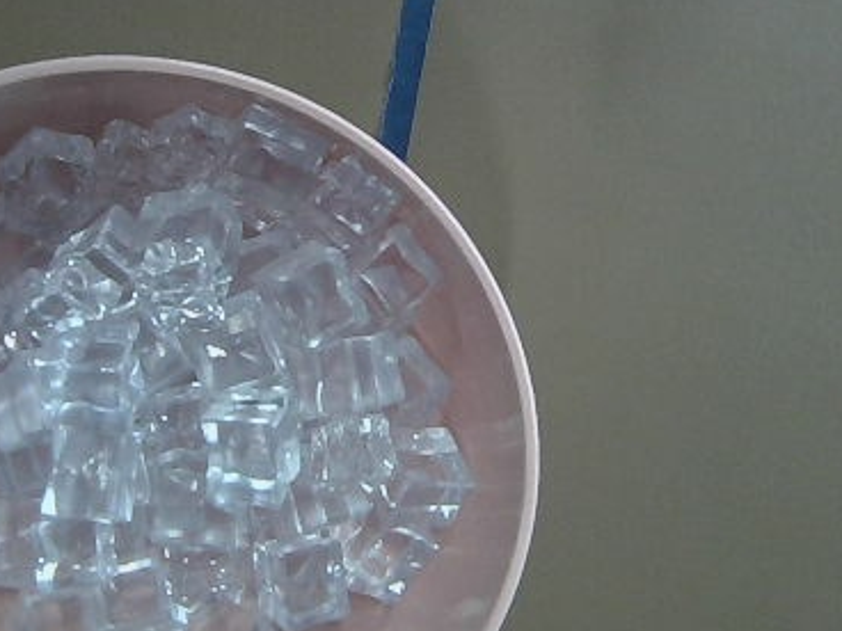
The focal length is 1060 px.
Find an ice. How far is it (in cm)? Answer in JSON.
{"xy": [305, 579], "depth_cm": 30.7}
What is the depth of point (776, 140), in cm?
35.2
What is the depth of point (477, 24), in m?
0.343
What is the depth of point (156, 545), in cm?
30.1
